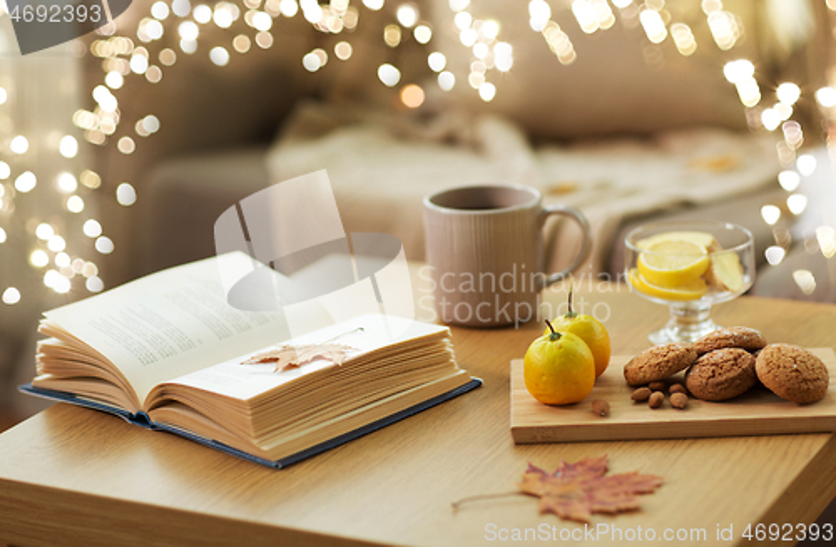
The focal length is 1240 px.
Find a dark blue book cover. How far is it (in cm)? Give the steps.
Pixel: (236, 452)
Opposite edges: (19, 388), (480, 385)
Size in the image = sqrt((480 - 19)^2 + (388 - 385)^2) = 461 px
Physical size ≈ 29.7 cm
Depth = focal length * physical size / size in the image = 1240 * 29.7 / 461 = 79.9 cm
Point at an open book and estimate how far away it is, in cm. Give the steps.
Pixel: (216, 382)
Opposite edges: (39, 348), (477, 385)
Size in the image = sqrt((477 - 39)^2 + (385 - 348)^2) = 440 px
Physical size ≈ 28.5 cm
Depth = focal length * physical size / size in the image = 1240 * 28.5 / 440 = 80.3 cm
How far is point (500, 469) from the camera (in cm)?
72.0
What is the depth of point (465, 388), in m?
0.823
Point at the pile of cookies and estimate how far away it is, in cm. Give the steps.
Pixel: (733, 367)
Opposite edges: (629, 362), (828, 373)
Size in the image = sqrt((828 - 629)^2 + (373 - 362)^2) = 199 px
Physical size ≈ 12.1 cm
Depth = focal length * physical size / size in the image = 1240 * 12.1 / 199 = 75.4 cm
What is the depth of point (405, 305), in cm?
98.4
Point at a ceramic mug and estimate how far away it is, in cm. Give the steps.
Pixel: (492, 253)
Opposite edges: (442, 320), (537, 191)
Size in the image = sqrt((537 - 442)^2 + (320 - 191)^2) = 160 px
Physical size ≈ 11.9 cm
Depth = focal length * physical size / size in the image = 1240 * 11.9 / 160 = 92.2 cm
